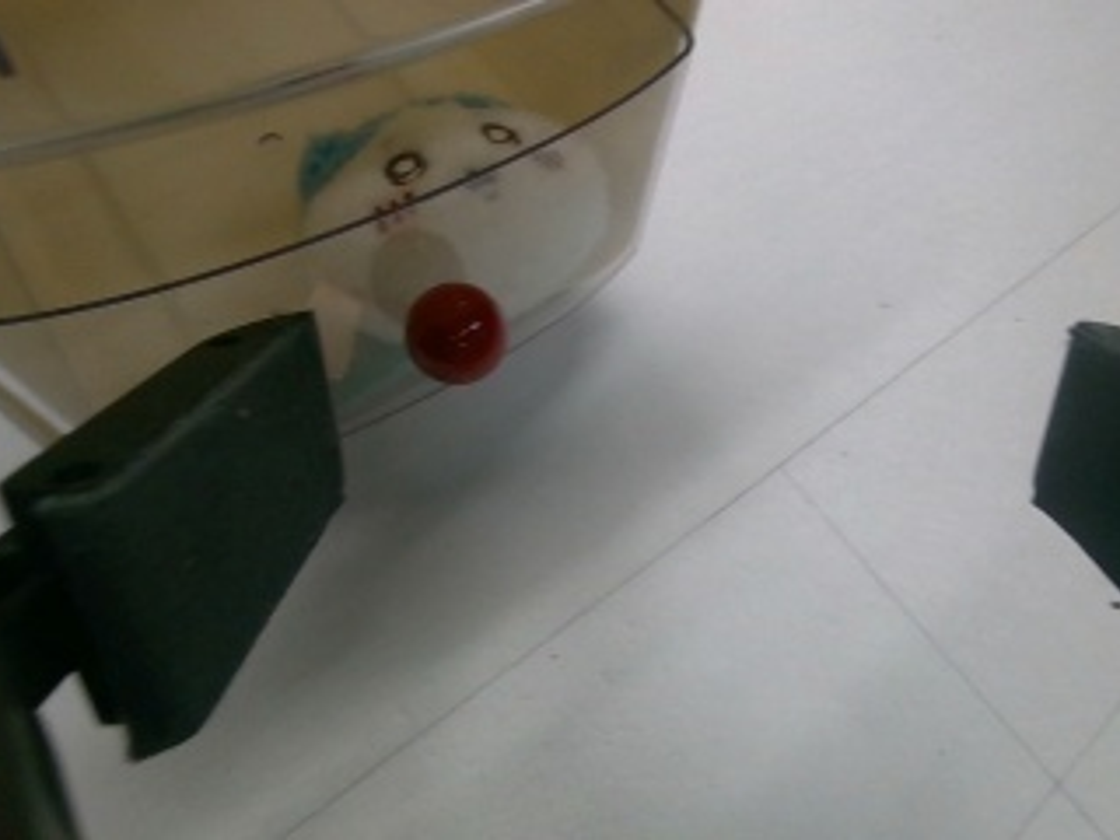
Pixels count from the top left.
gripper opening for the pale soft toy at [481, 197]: 6.1 centimetres
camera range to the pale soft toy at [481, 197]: 14.3 centimetres
